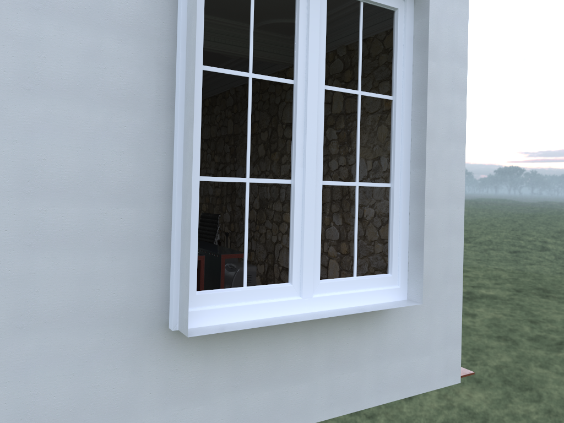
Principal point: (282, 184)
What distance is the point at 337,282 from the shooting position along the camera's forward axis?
2.81 meters

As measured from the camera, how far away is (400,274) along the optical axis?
3051 millimetres

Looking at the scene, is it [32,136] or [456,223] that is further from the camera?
[456,223]

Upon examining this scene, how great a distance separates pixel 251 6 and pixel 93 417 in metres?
2.14

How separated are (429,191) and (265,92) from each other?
3249 mm

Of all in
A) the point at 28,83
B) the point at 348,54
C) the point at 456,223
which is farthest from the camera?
the point at 348,54

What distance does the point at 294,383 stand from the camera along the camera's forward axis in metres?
2.81

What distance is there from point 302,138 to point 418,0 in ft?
4.05

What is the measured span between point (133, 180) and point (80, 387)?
0.97m

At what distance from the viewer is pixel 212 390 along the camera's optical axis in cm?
254

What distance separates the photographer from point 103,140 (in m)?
2.25

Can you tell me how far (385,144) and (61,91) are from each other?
282 cm

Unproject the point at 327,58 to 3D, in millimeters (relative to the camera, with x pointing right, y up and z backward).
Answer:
(468, 1292, -5018)

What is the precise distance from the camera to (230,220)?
22.7ft

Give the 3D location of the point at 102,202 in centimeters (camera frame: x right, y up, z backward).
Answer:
(-83, -9, -225)

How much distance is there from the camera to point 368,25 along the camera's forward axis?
4.42m

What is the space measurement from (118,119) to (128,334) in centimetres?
102

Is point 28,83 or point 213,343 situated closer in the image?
point 28,83

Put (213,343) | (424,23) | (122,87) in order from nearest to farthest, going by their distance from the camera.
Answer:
(122,87)
(213,343)
(424,23)

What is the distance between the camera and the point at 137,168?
2.34 metres

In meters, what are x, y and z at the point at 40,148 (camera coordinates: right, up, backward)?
(-1.05, 0.16, -2.12)

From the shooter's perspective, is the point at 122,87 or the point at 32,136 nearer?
the point at 32,136

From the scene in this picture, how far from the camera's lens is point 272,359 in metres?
2.73
